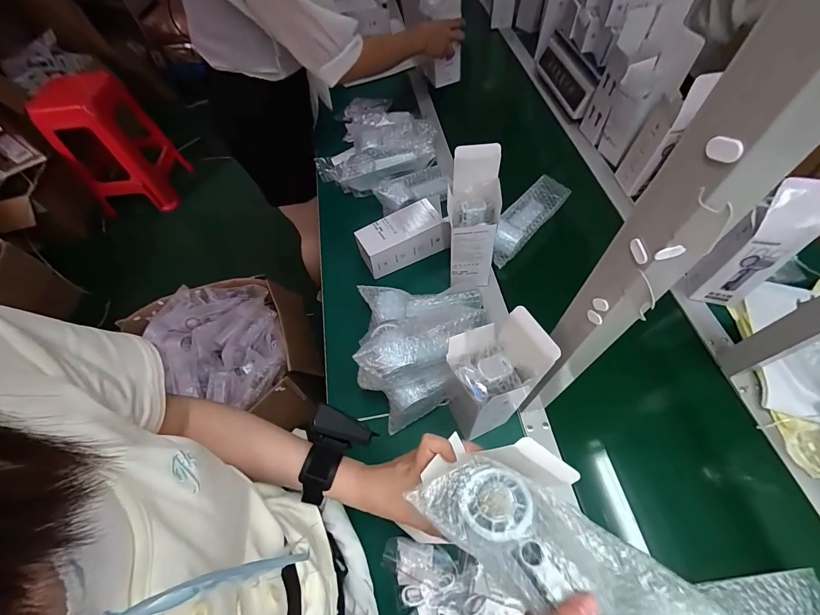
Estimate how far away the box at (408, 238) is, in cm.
70.6
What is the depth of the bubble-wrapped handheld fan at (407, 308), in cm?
61.5
